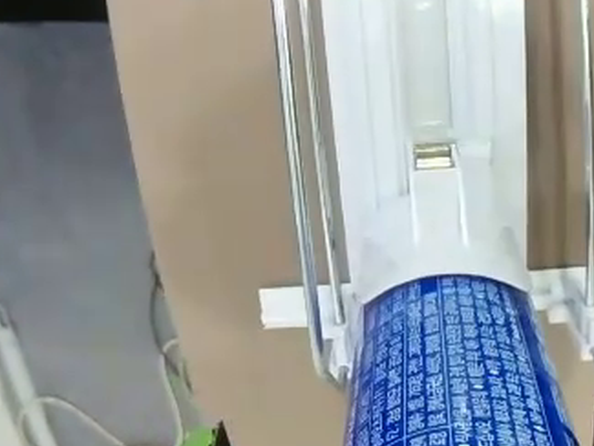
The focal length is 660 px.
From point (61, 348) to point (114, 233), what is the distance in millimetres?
329

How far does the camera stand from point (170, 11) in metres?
0.218

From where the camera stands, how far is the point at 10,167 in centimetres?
127.2

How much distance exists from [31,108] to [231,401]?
3.628 ft

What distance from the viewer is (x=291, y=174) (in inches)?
8.88

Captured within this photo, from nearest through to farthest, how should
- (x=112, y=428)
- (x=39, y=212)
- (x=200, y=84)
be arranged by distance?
(x=200, y=84), (x=39, y=212), (x=112, y=428)

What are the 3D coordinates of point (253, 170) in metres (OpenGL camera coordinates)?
(-0.016, 0.019, -0.235)

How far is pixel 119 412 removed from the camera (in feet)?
4.753

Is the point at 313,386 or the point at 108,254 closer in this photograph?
the point at 313,386

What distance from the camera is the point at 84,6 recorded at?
0.723 meters

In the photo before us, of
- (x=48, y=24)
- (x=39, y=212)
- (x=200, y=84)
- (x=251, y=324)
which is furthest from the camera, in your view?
(x=39, y=212)

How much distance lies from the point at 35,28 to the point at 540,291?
1170 millimetres

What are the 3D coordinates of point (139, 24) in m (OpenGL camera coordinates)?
(-0.056, 0.069, -0.221)

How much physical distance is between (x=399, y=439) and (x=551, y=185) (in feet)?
0.445

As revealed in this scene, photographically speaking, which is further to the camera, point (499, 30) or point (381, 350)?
point (499, 30)

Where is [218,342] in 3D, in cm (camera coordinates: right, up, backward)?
(-3.3, -4.8, -26.5)

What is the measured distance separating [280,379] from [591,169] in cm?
14.8

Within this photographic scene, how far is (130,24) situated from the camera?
22.2 cm

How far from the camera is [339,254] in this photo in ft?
0.790

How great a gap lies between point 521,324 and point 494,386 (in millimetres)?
32

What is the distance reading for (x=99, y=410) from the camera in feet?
4.771

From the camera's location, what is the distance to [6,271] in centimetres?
136.2
